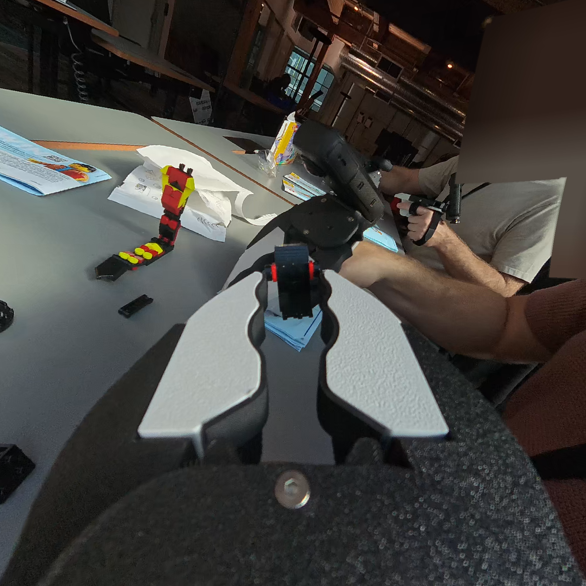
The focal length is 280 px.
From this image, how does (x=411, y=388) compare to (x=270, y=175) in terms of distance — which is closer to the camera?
(x=411, y=388)

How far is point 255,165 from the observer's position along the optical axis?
32.54 inches

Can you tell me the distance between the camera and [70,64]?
64.36 inches

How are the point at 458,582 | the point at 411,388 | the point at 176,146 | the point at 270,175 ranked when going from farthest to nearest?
the point at 270,175 → the point at 176,146 → the point at 411,388 → the point at 458,582

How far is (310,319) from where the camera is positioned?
313 mm

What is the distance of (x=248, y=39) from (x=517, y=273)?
517.3 centimetres

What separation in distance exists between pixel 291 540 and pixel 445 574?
0.073 ft

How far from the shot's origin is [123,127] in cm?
55.4

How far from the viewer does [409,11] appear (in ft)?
12.263

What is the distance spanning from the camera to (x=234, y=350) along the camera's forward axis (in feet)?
0.271

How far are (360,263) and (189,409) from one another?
0.284 m

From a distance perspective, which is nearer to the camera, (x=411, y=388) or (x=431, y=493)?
(x=431, y=493)

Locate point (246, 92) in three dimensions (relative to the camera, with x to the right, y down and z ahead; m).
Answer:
(-0.608, -2.645, 3.756)

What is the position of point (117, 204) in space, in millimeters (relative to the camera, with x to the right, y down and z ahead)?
(-204, -103, 332)

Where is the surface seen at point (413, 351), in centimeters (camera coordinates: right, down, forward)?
(3.5, 1.7, 8.3)

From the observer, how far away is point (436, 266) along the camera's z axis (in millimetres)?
901

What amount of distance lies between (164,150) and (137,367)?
15.44 inches

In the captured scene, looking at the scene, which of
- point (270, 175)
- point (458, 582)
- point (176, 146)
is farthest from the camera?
point (270, 175)

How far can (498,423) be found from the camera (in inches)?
2.51

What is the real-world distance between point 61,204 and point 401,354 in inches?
13.65

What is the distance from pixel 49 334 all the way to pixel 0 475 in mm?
86

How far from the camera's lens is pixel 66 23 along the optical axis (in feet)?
4.864

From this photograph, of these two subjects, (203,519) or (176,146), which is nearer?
(203,519)
